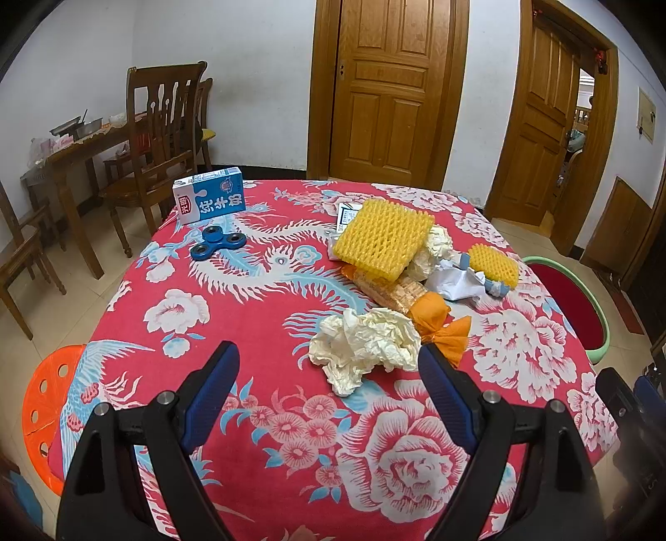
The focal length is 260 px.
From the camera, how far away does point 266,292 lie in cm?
24.7

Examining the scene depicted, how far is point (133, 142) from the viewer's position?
0.640m

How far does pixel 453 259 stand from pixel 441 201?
20.7 cm

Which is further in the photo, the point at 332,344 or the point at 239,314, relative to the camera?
the point at 239,314

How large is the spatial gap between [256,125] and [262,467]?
6.702 feet

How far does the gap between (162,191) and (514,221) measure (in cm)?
256.0

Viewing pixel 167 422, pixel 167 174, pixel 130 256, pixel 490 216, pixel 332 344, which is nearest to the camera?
pixel 167 422

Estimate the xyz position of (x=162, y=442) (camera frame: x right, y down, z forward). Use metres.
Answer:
(-0.045, 0.045, 0.047)

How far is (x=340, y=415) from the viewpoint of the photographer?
160 mm

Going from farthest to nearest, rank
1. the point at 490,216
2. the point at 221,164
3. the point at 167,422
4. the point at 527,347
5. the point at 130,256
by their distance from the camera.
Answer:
the point at 221,164 > the point at 490,216 > the point at 130,256 > the point at 527,347 > the point at 167,422

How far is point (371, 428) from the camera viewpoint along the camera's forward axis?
15.2 centimetres

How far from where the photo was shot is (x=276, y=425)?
0.151 metres

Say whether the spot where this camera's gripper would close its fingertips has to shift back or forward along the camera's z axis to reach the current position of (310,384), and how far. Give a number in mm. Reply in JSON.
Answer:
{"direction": "forward", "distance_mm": 47}

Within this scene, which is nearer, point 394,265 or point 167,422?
point 167,422

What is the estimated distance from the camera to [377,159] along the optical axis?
6.008 ft

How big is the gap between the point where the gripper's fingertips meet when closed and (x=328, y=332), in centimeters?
4.2

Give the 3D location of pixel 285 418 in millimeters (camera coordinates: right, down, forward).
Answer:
(-31, 99, 156)

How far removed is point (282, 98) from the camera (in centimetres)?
147.8

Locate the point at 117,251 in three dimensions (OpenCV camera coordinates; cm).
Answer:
(-131.2, -14.9, 116.7)

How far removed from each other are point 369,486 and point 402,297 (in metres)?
0.160

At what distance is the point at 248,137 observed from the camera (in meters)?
1.723

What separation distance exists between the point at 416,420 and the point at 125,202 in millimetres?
1243

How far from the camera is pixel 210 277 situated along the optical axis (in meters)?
0.259

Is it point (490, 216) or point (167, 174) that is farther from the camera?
point (490, 216)

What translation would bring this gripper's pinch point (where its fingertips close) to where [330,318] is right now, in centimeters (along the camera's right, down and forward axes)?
(0.1, -0.4, 4.6)

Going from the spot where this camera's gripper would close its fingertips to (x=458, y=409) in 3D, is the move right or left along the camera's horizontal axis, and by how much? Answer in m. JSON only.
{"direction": "right", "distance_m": 0.042}

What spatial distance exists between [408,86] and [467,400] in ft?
6.494
